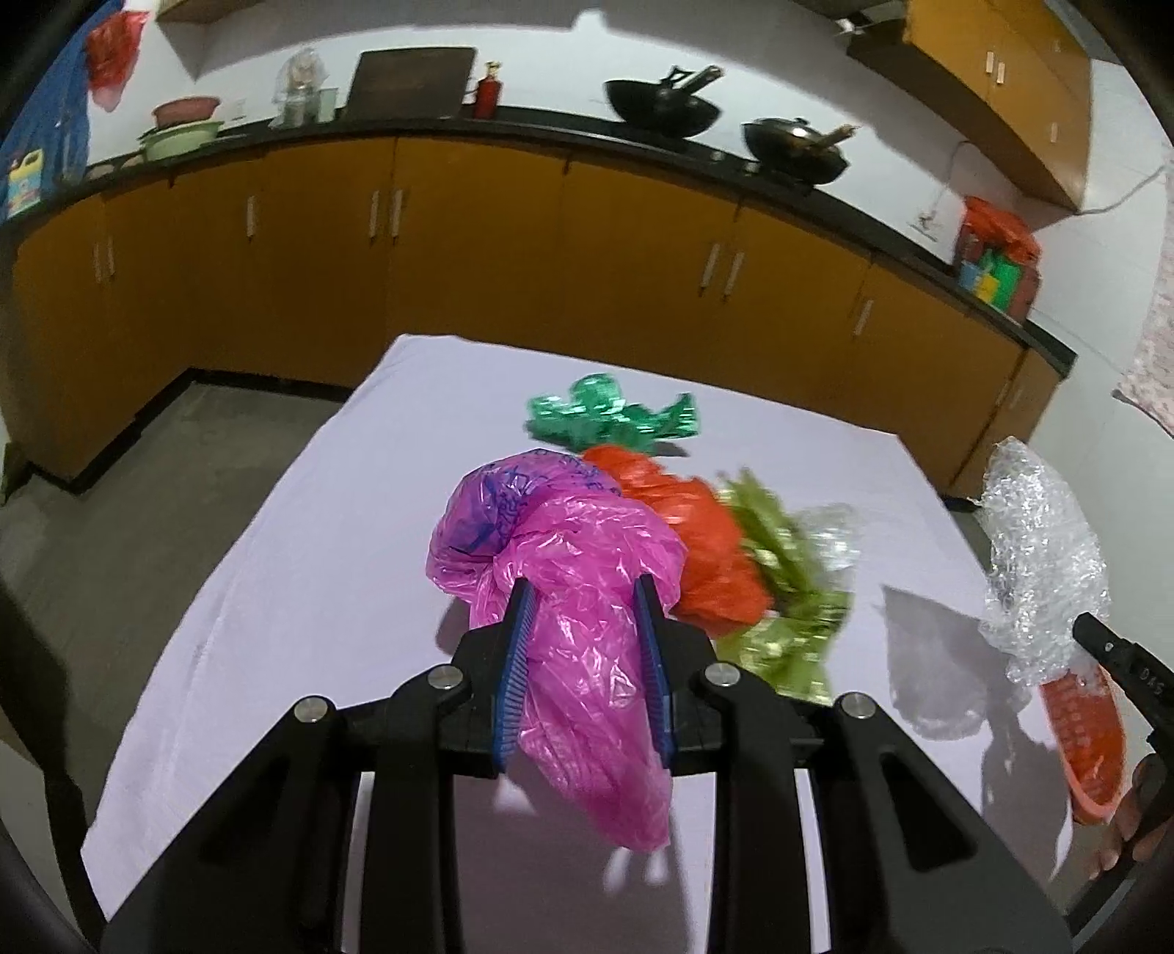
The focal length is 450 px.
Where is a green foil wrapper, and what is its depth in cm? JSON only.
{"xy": [608, 419], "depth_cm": 31.2}
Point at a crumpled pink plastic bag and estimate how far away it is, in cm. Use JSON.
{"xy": [566, 588], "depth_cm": 11.7}
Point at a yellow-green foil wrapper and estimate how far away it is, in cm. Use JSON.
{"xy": [784, 610], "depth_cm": 22.0}
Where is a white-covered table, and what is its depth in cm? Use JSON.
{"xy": [257, 588], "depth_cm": 17.8}
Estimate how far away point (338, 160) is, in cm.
71.5
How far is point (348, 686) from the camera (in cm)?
16.0
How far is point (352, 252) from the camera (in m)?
0.862
